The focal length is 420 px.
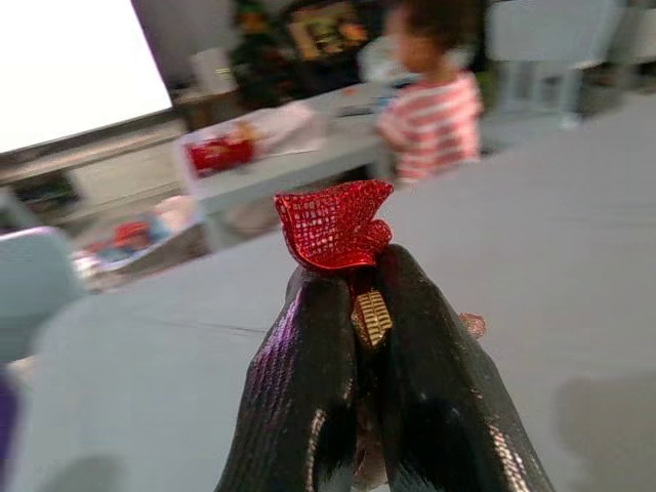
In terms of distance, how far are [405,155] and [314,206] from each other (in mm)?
932

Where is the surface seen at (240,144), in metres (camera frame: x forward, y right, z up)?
(1.060, -0.228, 0.238)

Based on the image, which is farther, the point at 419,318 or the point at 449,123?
the point at 449,123

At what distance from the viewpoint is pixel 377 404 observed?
0.068 meters

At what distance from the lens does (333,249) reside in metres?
0.083

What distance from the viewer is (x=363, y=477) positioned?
7.6 centimetres

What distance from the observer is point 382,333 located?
0.217 ft

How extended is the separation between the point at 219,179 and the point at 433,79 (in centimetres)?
56.2

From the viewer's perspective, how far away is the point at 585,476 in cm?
13.8

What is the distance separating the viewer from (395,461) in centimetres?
6.3

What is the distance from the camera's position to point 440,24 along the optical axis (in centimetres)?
82.8

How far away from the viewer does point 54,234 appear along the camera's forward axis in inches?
24.57

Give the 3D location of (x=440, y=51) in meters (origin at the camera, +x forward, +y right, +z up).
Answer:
(0.867, 0.230, 0.387)

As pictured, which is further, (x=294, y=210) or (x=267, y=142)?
(x=267, y=142)

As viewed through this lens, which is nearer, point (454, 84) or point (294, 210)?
point (294, 210)

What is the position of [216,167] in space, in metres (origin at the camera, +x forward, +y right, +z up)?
(1.079, -0.293, 0.181)

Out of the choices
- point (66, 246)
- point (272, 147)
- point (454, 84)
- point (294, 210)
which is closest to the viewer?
point (294, 210)

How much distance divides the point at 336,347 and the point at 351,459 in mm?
17

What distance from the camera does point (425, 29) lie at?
32.94 inches

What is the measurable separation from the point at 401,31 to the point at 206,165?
22.13 inches

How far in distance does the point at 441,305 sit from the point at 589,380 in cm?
13.8

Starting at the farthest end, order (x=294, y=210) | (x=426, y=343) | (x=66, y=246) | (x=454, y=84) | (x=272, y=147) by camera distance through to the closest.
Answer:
(x=272, y=147)
(x=454, y=84)
(x=66, y=246)
(x=294, y=210)
(x=426, y=343)

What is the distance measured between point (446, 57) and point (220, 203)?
602 millimetres
